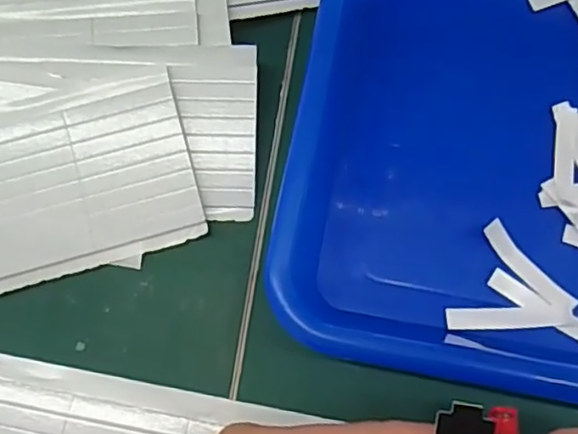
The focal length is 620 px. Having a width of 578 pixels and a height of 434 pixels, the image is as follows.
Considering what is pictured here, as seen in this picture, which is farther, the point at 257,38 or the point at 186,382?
the point at 257,38

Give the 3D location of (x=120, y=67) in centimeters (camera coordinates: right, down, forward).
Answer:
(-7.8, -6.9, 27.8)

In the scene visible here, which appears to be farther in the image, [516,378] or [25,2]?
[25,2]

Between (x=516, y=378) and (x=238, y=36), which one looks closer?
(x=516, y=378)

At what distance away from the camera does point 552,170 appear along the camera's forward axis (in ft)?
0.89

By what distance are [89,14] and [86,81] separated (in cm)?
3.6

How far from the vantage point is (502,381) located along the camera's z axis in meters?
0.25

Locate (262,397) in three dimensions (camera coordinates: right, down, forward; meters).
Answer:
(-0.011, 0.072, 0.263)

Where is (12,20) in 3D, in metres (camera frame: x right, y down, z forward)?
(-0.131, -0.093, 0.283)

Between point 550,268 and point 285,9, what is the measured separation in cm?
17.0

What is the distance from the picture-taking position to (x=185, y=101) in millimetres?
277

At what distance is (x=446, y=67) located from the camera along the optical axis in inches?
11.14

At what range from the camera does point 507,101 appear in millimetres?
278

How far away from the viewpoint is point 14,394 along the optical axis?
26.3cm

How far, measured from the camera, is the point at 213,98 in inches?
10.96

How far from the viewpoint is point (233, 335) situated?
0.872ft

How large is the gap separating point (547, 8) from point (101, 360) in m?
0.26

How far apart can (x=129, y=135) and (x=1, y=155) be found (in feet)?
0.19

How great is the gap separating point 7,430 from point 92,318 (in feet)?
0.17

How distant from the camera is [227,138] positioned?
27.9cm

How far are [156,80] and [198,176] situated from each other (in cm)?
4.8
